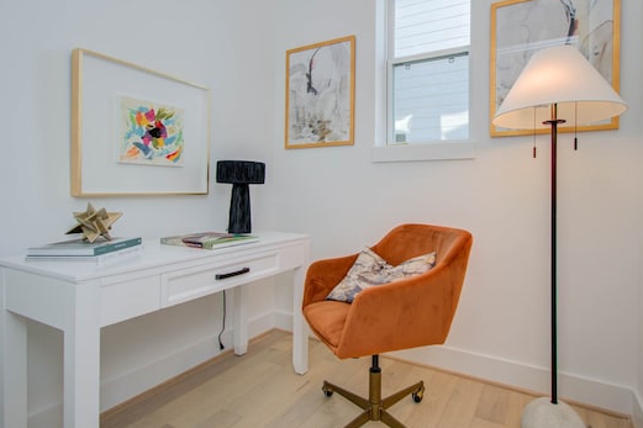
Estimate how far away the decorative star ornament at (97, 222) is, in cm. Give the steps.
Endpoints: (73, 214), (112, 229)
True size: about 14.8 cm
Size in the image = sqrt((112 - 73)^2 + (229 - 214)^2) = 42 px
Focal length: about 340 px
Distance = focal length * true size / size in the image = 340 * 14.8 / 42 = 119.8 cm
